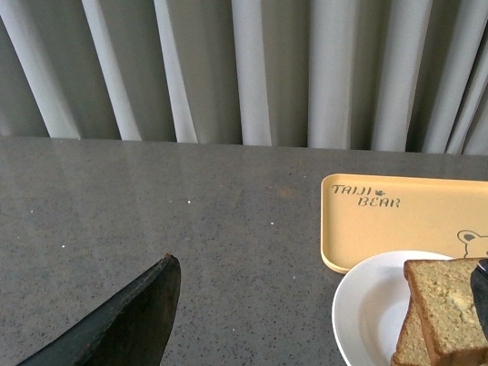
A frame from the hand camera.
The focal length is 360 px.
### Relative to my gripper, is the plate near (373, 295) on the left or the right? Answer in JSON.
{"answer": "right"}

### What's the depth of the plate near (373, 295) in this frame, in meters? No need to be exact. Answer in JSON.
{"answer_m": 0.38}

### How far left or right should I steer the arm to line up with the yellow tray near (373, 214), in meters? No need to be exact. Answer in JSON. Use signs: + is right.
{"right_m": 0.11}

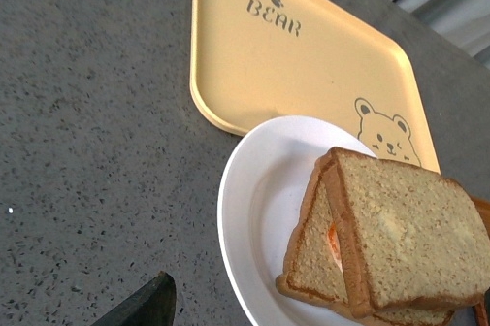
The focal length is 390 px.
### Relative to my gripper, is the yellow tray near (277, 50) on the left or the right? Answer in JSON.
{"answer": "left"}

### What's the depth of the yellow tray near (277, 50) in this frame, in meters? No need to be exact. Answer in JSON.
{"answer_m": 0.37}

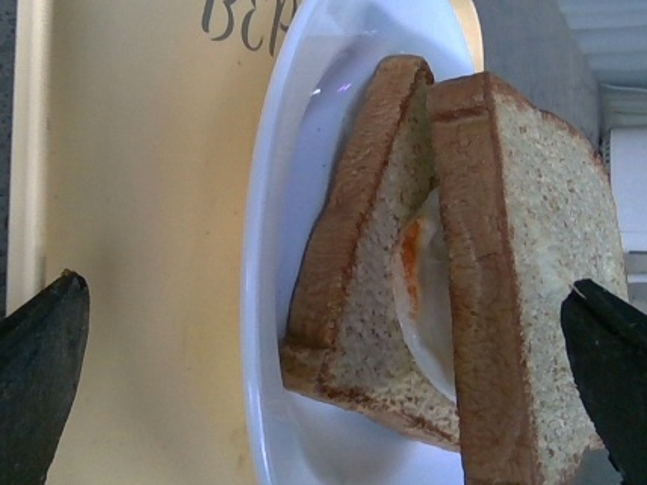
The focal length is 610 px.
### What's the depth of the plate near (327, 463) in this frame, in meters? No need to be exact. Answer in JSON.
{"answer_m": 0.17}

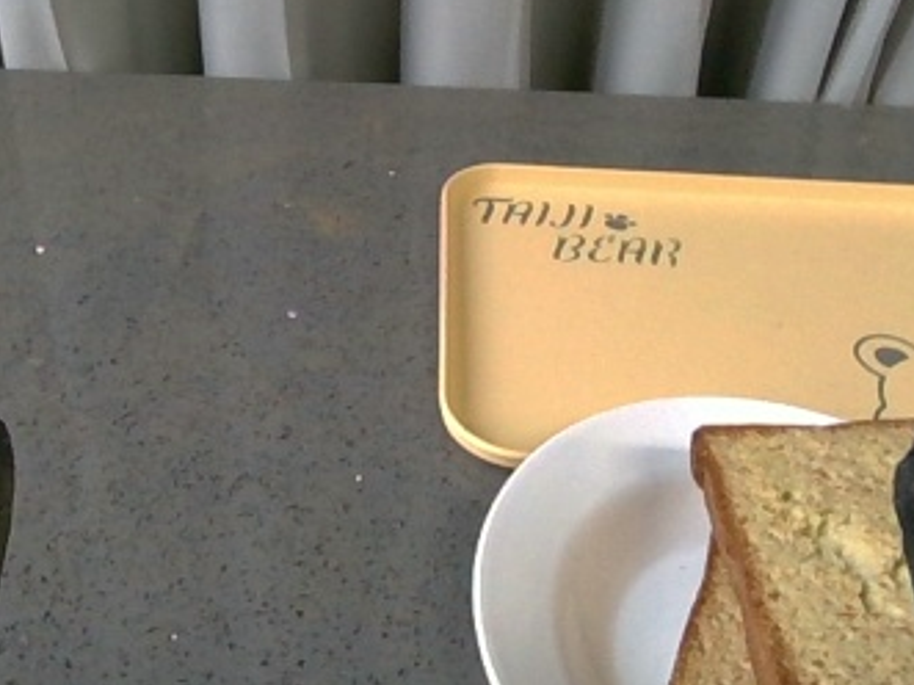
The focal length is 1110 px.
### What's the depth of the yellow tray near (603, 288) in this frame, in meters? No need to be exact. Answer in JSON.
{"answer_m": 0.53}

